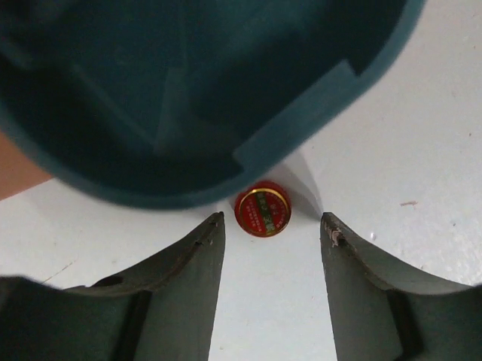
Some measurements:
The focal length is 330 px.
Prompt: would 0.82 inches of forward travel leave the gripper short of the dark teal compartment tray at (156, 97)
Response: Yes.

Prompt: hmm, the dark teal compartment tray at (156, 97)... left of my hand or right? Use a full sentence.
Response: In the photo, the dark teal compartment tray at (156, 97) is found to the left of the gripper.

